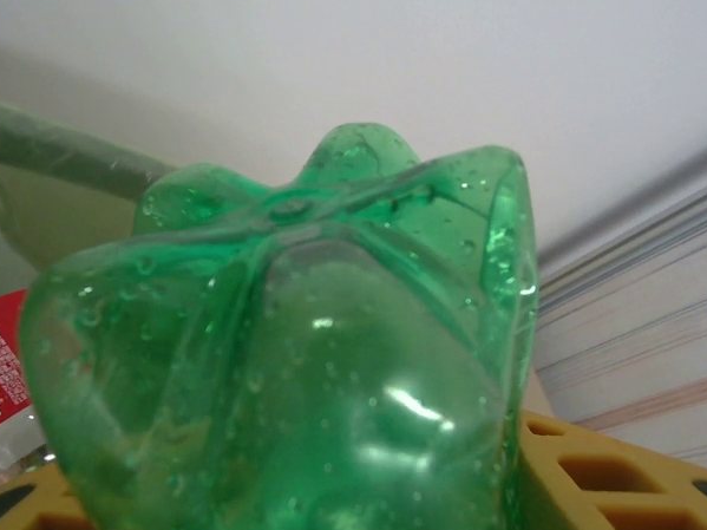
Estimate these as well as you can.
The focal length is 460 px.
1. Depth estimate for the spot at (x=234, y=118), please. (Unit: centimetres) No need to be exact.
roughly 43 centimeters
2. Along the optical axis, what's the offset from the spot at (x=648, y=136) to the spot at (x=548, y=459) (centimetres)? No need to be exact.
roughly -57 centimeters
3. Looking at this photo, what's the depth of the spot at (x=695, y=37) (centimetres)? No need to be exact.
roughly 49 centimeters
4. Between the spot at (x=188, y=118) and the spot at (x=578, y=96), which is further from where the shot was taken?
the spot at (x=578, y=96)
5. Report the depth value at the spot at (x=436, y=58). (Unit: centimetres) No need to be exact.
roughly 43 centimeters
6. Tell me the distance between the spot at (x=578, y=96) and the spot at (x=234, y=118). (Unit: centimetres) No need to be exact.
roughly 39 centimeters
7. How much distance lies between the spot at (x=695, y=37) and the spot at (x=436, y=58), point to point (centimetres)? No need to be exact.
roughly 30 centimeters
